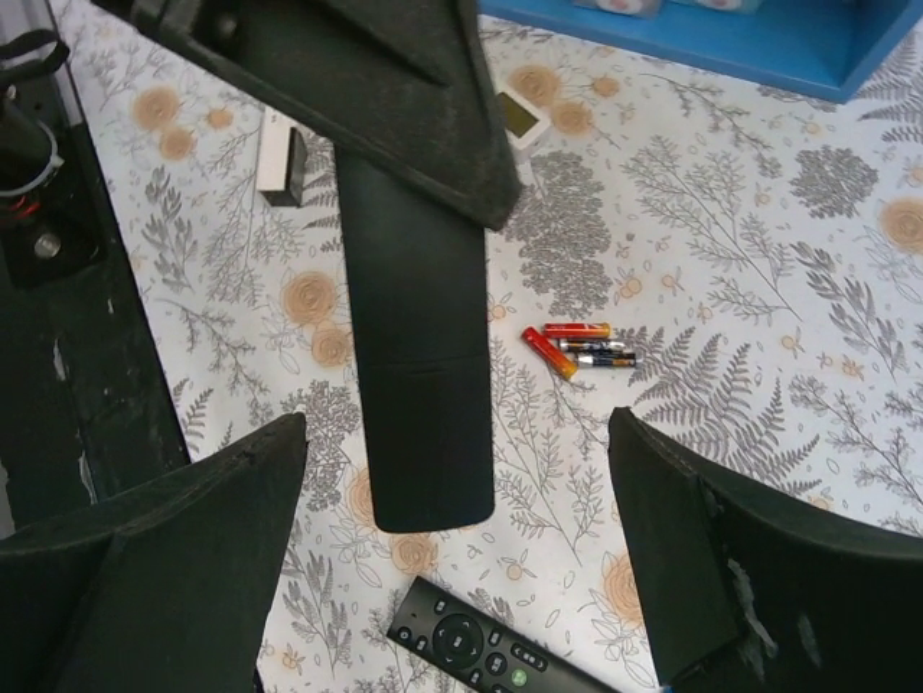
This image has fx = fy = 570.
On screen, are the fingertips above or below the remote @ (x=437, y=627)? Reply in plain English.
The fingertips appear above the remote @ (x=437, y=627) in the picture.
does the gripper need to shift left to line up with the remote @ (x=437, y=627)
Yes.
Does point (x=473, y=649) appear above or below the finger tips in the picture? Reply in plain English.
In the picture, point (x=473, y=649) is below the finger tips.
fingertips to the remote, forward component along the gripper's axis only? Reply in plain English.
8 mm forward.
